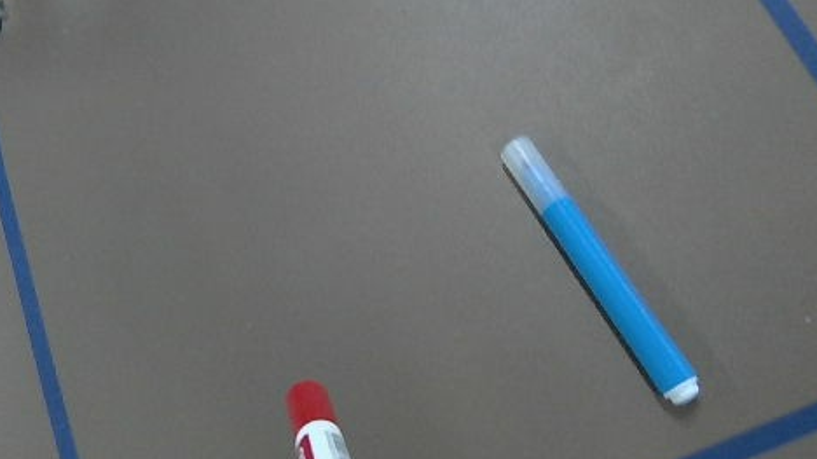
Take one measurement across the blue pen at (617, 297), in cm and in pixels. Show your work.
Actual size ≈ 13.6 cm
Edge pixels: (508, 143), (690, 400)
Size in the image = √((690 - 508)² + (400 - 143)²) = 315 px
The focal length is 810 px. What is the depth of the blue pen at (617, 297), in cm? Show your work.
Distance = focal length · actual size / size in the image = 810 · 13.6 / 315 = 35.0 cm
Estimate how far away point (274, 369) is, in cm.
39.1
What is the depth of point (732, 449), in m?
0.326
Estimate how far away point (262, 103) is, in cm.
43.4
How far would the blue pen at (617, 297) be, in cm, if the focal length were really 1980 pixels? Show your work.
Distance = focal length · actual size / size in the image = 1980 · 13.6 / 315 = 85.5 cm
